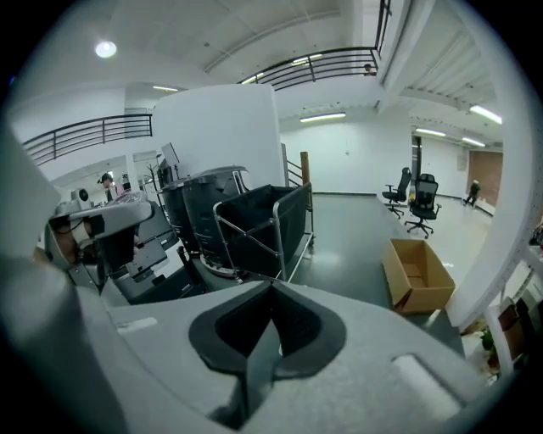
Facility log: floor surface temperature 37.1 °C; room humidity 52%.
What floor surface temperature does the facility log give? 37.1 °C
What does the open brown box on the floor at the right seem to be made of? Cardboard
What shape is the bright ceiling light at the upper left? Round
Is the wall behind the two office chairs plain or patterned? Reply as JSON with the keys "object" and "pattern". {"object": "wall", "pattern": "plain"}
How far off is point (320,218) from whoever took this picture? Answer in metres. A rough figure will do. 2.3 meters
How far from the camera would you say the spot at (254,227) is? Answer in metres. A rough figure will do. 0.8 meters
